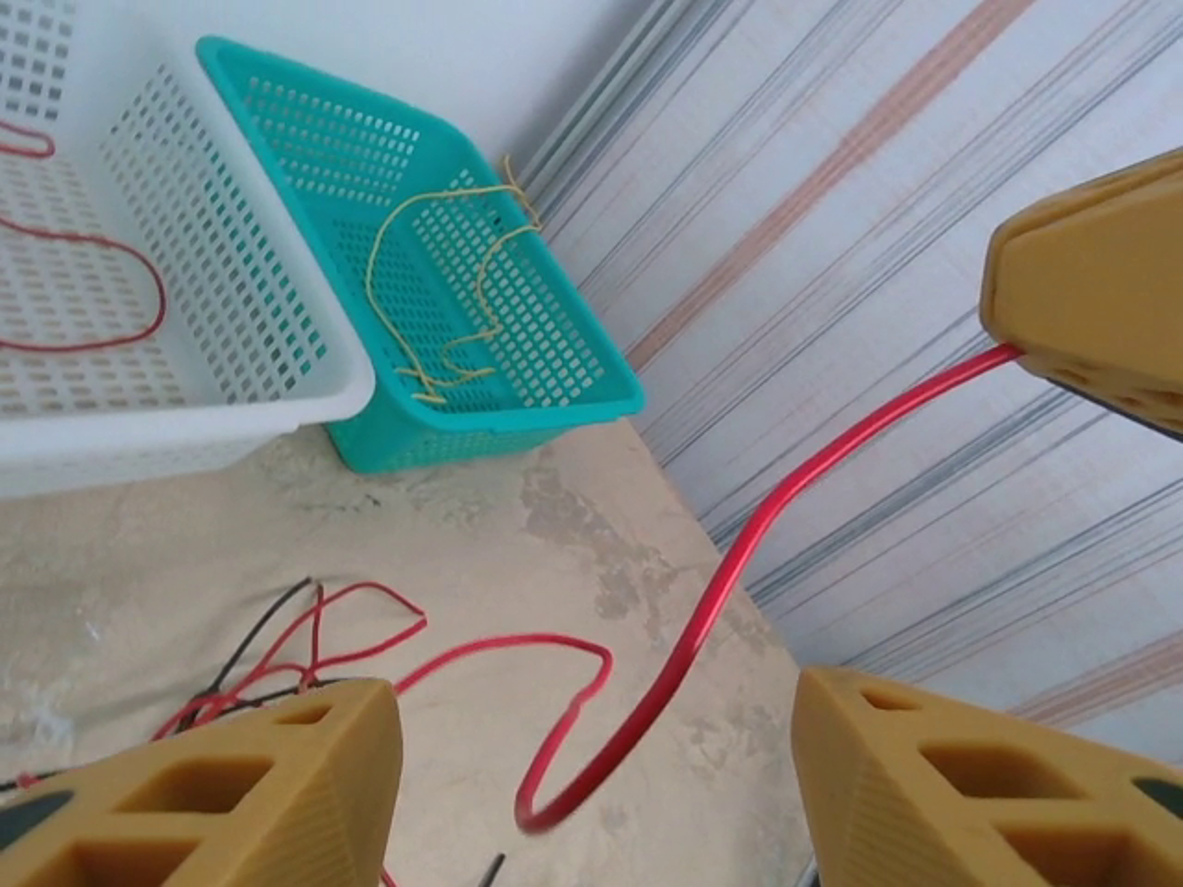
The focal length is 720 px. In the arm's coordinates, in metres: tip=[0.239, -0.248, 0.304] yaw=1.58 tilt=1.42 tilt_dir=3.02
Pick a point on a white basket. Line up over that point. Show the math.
White basket: pixel (256, 355)
Spot straight below the gripper: below the image
Offset right in the image ~ -0.067 m
Offset up in the image ~ 0.309 m
Image right, in the arm's axes = (cos(yaw), sin(yaw)) = (cos(1.58), sin(1.58)) = (-0.009, 1.000)
Image up, in the arm's axes = (-sin(yaw), cos(yaw)) = (-1.000, -0.009)
Move = offset right * image right + offset up * image up = -0.067 * (-0.009, 1.000) + 0.309 * (-1.000, -0.009) = (-0.308, -0.070) m
New position = tip + move = (0.239, -0.248) + (-0.308, -0.070) = (-0.069, -0.318) m
Distance to move = sqrt((-0.308)**2 + (-0.070)**2) = 0.316 m
Lined up to begin with (within 0.02 m)? 0.316 >= 0.02, so no
